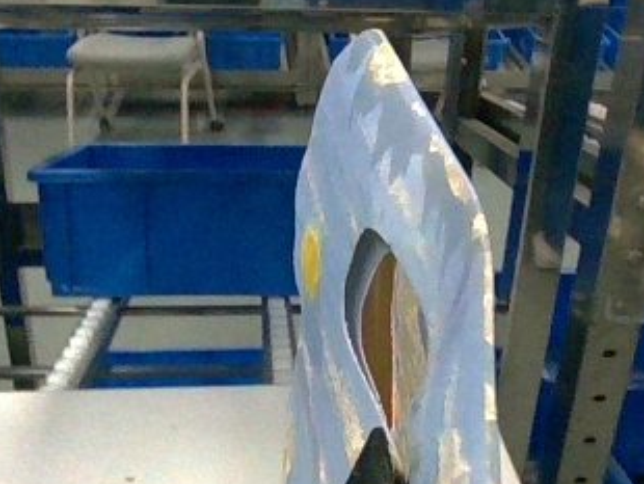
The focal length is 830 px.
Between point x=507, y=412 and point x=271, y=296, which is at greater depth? point x=271, y=296
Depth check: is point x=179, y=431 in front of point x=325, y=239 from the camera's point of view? no
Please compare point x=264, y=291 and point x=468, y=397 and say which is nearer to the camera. point x=468, y=397
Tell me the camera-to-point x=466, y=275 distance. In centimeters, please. 8.0 centimeters
